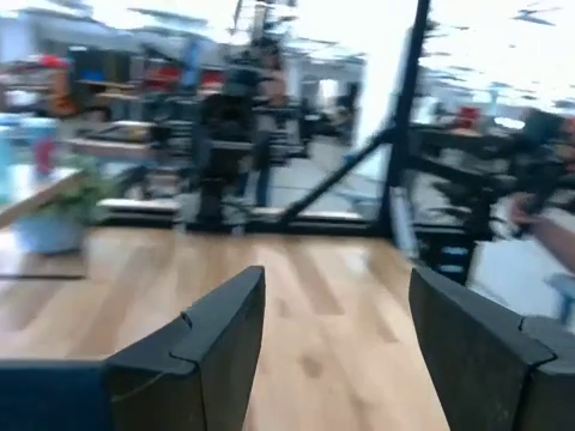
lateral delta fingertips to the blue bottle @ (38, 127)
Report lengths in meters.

0.291 m to the left.

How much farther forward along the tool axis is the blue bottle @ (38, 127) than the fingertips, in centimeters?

I'd say 30.9 cm.

